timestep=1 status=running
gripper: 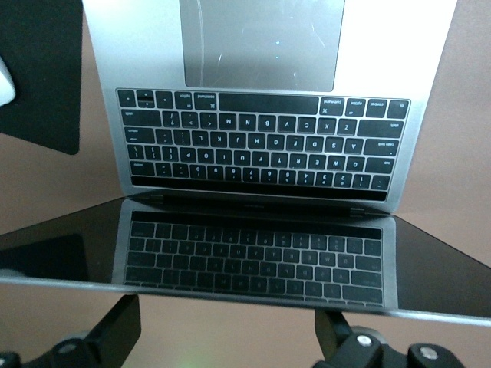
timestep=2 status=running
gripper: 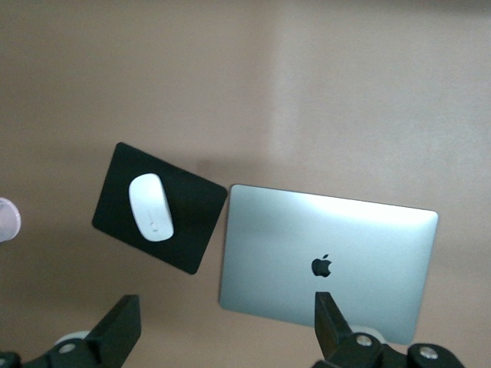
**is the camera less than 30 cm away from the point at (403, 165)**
no

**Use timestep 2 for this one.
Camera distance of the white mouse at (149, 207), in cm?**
47.4

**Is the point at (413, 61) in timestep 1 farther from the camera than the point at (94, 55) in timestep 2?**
no

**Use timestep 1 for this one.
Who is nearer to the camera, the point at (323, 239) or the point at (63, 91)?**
point at (323, 239)

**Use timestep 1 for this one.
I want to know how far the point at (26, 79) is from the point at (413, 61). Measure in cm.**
36.5

